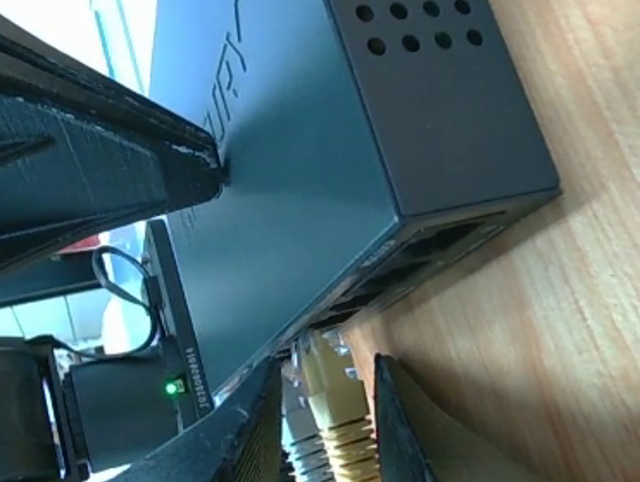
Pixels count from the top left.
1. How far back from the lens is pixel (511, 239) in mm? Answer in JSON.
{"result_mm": 100}
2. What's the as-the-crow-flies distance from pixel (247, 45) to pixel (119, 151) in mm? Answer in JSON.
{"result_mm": 33}
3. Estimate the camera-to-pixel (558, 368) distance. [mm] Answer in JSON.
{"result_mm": 94}
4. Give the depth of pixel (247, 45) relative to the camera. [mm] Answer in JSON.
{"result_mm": 118}
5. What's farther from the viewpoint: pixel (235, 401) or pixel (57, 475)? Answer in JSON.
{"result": "pixel (57, 475)"}
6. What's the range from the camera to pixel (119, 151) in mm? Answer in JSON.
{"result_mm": 130}
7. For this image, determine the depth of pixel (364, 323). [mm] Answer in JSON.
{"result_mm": 156}
